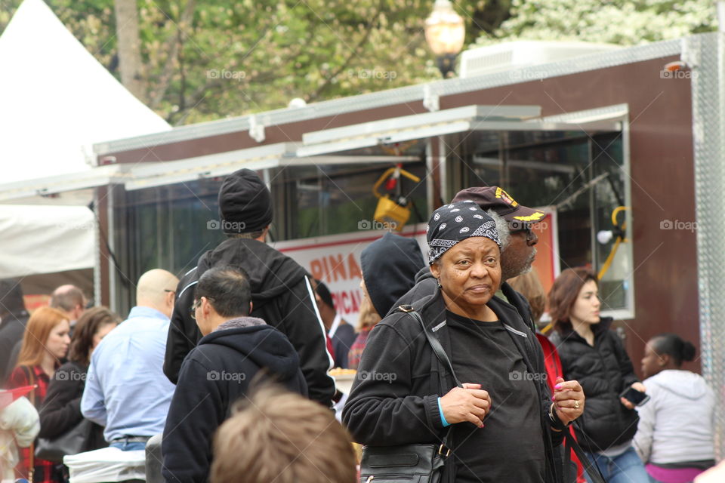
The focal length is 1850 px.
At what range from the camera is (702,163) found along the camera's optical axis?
12207 millimetres

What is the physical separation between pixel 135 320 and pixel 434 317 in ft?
14.4

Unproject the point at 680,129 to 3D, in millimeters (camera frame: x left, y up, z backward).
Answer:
(-2158, 762, -12583)

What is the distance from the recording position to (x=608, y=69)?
13.4 meters

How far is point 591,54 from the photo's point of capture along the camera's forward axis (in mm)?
13598

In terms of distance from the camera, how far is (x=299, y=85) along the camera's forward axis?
145 feet

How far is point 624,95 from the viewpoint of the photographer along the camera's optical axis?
13.2 meters

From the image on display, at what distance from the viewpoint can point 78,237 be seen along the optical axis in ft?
70.2

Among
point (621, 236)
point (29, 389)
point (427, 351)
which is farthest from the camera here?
point (621, 236)

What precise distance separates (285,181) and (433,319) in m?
11.5

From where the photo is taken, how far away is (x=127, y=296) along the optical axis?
65.1 ft

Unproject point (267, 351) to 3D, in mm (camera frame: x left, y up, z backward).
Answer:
(385, -446, -7520)

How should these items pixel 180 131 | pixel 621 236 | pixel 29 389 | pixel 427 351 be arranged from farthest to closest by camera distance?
pixel 180 131 → pixel 621 236 → pixel 29 389 → pixel 427 351

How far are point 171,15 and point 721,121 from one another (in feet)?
107

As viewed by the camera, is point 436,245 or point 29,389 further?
point 29,389

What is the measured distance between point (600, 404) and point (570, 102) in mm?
3713

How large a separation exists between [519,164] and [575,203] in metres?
0.92

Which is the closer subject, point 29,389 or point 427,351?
point 427,351

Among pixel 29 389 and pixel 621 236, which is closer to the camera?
pixel 29 389

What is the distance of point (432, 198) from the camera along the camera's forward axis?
614 inches

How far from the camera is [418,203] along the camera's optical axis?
15879mm

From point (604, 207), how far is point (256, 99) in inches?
1300

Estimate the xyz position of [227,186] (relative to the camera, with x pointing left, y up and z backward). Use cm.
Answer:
(64, 26, -878)
